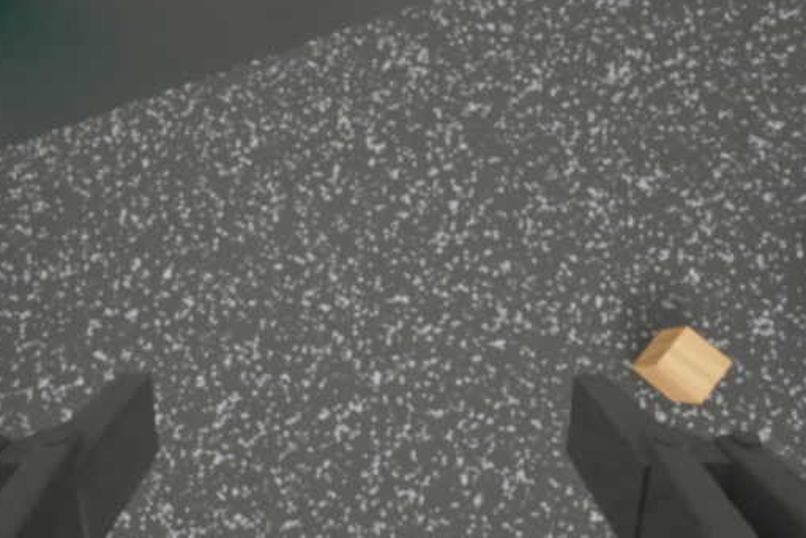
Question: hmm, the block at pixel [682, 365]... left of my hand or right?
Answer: Should be right.

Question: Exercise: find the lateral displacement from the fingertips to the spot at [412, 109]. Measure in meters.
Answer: Estimate: 0.034 m to the right.

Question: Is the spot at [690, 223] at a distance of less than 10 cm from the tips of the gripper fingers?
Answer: No

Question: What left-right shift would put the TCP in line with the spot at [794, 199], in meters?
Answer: From here, 0.284 m to the right.

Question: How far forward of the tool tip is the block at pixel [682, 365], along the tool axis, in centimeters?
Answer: 16.1 cm.

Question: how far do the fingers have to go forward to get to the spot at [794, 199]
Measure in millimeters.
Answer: 234 mm ahead.

